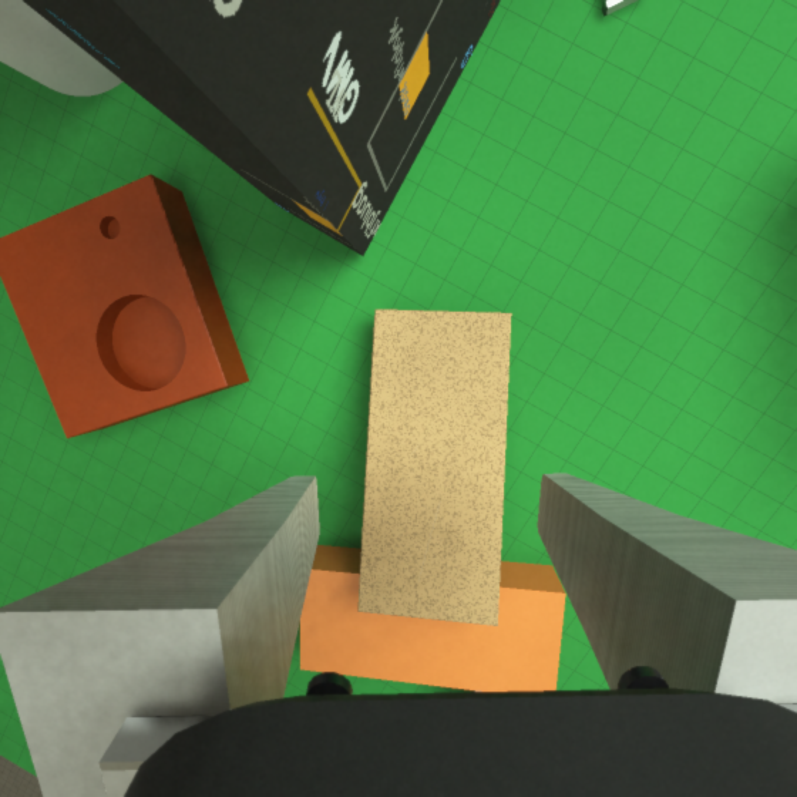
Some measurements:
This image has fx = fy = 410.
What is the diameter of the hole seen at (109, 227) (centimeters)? 1 cm
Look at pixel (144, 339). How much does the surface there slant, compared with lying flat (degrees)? 0°
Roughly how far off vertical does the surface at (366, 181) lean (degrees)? 0°
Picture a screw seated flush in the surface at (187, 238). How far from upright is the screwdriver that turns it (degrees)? 90°
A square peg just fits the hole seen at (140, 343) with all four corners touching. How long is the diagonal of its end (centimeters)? 4 cm
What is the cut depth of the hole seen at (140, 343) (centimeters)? 1 cm
